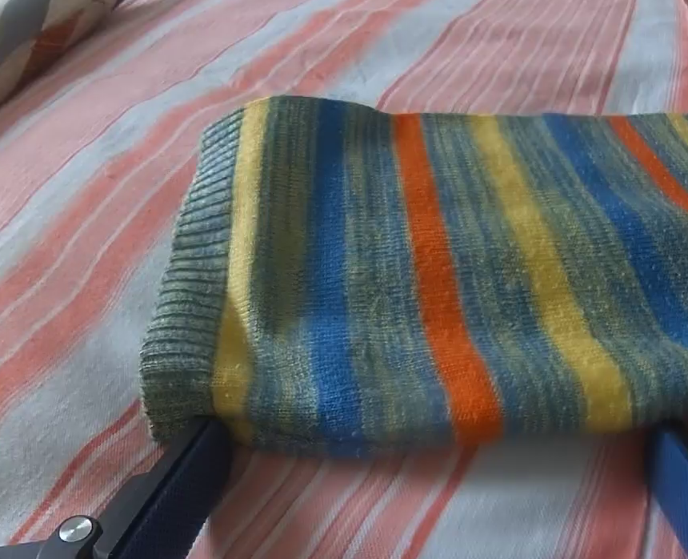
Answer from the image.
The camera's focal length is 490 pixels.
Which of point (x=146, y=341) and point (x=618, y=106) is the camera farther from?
Point (x=618, y=106).
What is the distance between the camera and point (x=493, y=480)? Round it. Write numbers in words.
Three inches.
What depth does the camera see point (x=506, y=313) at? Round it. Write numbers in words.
Four inches.
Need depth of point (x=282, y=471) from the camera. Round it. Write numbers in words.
Four inches.
